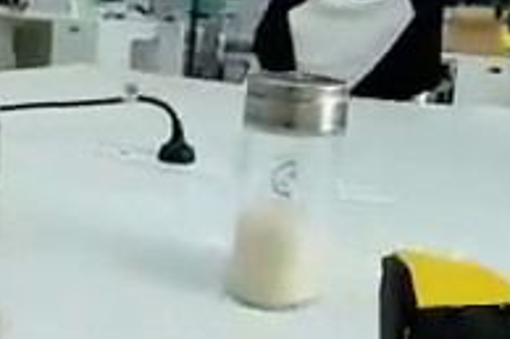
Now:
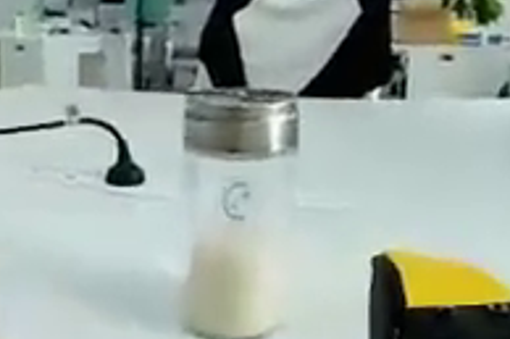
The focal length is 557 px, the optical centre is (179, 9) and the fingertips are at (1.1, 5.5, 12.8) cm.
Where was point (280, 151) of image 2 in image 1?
[331, 131]
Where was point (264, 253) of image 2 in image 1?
[305, 233]
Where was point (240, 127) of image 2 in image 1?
[295, 107]
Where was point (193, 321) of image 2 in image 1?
[235, 288]
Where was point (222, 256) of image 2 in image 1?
[267, 229]
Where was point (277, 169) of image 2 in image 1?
[325, 151]
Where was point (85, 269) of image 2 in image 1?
[130, 240]
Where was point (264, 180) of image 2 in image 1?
[312, 161]
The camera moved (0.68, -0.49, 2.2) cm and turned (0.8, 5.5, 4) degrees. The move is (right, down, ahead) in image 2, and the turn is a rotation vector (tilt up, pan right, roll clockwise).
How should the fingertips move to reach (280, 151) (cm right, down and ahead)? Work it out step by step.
Match in image 1: (331, 131)
Lens distortion: small
With the camera's turn undone = (331, 131) rotated by (-0.8, -5.5, -4) degrees = (283, 128)
Disparity in y = 128 - 151 = -23 px
Pixels from centre = 128 - 9 = 119 px
Depth = (focal length * move down - pixels from centre * move ahead) / disparity = (557 * (-0.49) - 119 * 2.2) / (-23) = (-272.93 - 261.8) / (-23) = -534.73 / (-23) = 23.2 cm
Right of the camera: about 4.4 cm
Down from the camera: about 6.1 cm
Offset = (right, down, depth) - fingertips = (4.4, 6.1, 23.2) - (1.1, 5.5, 12.8) = (3.3, 0.6, 10.4) cm
If I closed now, would that point be between the fingertips? no
